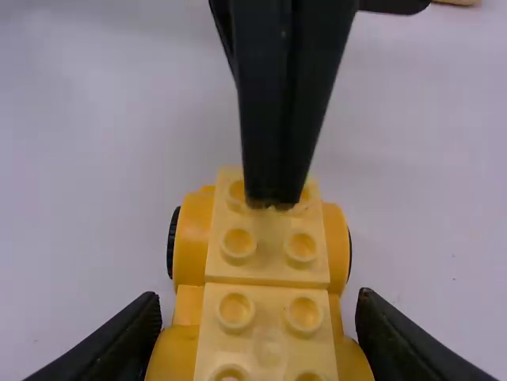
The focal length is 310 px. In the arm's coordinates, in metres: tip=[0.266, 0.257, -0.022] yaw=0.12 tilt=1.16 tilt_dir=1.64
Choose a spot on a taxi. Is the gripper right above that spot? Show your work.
Taxi: at (268, 273)
Spot straight below the gripper: (256, 308)
Offset right in the image: about 0.001 m
Offset up in the image: about 0.001 m
Image right, in the arm's axes = (cos(yaw), sin(yaw)) = (cos(0.12), sin(0.12)) = (0.993, 0.120)
Image up, in the arm's axes = (-sin(yaw), cos(yaw)) = (-0.120, 0.993)
Move = offset right * image right + offset up * image up = 0.001 * (0.993, 0.120) + 0.001 * (-0.120, 0.993) = (0.001, 0.001) m
Target = tip + move = (0.266, 0.257) + (0.001, 0.001) = (0.267, 0.258) m
Length of the move = sqrt(0.001^2 + 0.001^2) = 0.001 m
Lined up (within 0.02 m)? 0.001 < 0.02, so yes
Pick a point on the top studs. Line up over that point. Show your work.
Top studs: at (238, 244)
Spot straight below the gripper: (256, 308)
Offset right in the image: about -0.007 m
Offset up in the image: about 0.008 m
Image right, in the arm's axes = (cos(yaw), sin(yaw)) = (cos(0.12), sin(0.12)) = (0.993, 0.120)
Image up, in the arm's axes = (-sin(yaw), cos(yaw)) = (-0.120, 0.993)
Move = offset right * image right + offset up * image up = -0.007 * (0.993, 0.120) + 0.008 * (-0.120, 0.993) = (-0.008, 0.007) m
Target = tip + move = (0.266, 0.257) + (-0.008, 0.007) = (0.258, 0.264) m
Length of the move = sqrt((-0.008)^2 + 0.007^2) = 0.011 m
Already lined up (within 0.02 m)? 0.011 < 0.02, so yes
